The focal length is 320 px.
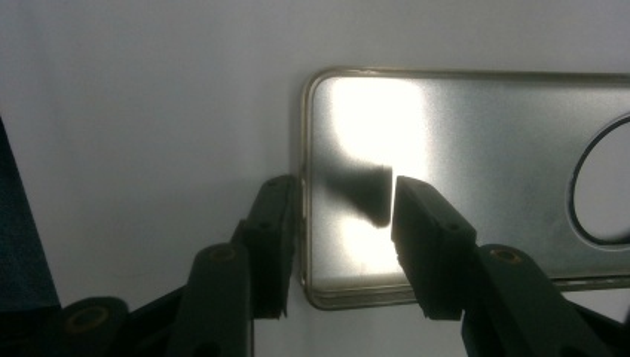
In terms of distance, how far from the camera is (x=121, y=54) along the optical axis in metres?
0.09

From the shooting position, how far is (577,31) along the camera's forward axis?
0.359ft

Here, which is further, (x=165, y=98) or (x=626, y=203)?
(x=626, y=203)

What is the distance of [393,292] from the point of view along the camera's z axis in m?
0.13

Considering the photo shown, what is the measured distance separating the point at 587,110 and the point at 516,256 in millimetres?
89

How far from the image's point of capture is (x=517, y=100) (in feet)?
0.37

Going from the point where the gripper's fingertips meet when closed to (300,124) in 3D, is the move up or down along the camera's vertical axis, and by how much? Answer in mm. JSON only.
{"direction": "up", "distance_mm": 26}

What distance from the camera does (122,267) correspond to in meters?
0.11

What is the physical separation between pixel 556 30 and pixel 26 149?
0.17 m

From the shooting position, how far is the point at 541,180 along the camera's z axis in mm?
123

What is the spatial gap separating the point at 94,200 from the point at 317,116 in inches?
3.04

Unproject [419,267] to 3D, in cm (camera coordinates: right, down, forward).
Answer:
(2.6, 2.2, 8.0)

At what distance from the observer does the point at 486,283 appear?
0.198 ft

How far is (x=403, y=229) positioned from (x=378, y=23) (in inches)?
2.50

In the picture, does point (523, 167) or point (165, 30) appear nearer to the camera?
point (165, 30)

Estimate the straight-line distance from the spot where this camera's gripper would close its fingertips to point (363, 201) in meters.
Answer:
0.009

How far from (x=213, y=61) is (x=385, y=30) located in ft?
0.18

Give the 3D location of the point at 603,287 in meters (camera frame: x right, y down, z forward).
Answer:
(0.121, 0.045, 0.134)

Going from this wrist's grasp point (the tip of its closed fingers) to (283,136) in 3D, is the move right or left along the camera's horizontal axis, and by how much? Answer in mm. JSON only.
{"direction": "left", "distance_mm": 19}

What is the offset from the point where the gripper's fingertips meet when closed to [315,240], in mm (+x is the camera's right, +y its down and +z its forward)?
(-8, 14, 6)

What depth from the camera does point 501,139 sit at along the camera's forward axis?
0.381 ft

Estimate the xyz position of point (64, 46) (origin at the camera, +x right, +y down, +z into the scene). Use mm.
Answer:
(-70, -37, 90)

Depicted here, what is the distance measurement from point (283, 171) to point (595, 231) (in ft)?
0.43

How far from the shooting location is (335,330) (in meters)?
0.13
